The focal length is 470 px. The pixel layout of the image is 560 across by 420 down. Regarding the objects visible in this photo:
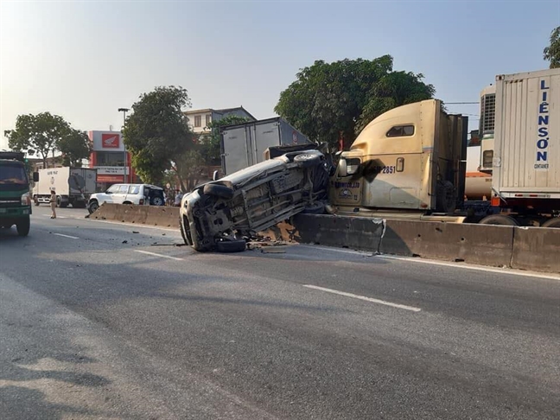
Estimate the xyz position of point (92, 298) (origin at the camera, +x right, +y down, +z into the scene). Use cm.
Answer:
(-258, 122, 648)

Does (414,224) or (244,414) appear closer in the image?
(244,414)

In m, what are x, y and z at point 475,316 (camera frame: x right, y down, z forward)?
(2.29, 1.25, 5.53)

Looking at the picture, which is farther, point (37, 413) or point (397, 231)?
point (397, 231)

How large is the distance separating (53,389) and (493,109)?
10.6 metres

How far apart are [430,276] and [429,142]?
4355 mm

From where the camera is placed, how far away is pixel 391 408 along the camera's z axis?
3.36 m

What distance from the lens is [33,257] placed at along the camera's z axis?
1019 centimetres

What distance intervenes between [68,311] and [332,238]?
22.9 feet

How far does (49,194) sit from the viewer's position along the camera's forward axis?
1491 inches

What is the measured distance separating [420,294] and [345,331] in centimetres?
207

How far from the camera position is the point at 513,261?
852cm

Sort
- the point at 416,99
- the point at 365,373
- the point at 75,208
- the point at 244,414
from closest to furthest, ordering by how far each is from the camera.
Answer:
the point at 244,414, the point at 365,373, the point at 416,99, the point at 75,208

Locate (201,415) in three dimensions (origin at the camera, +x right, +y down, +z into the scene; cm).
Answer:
(-54, 143, 328)

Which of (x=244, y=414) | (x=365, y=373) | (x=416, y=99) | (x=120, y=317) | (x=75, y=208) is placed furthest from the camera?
(x=75, y=208)

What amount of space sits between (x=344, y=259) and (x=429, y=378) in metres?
5.79

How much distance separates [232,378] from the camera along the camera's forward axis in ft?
12.7

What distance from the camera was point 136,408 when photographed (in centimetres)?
339

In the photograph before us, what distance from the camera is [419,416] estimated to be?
10.6 feet

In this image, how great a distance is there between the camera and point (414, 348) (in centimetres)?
450

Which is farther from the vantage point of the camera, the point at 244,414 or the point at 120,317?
the point at 120,317

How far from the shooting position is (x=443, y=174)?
39.2ft

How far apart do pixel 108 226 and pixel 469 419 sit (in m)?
16.8
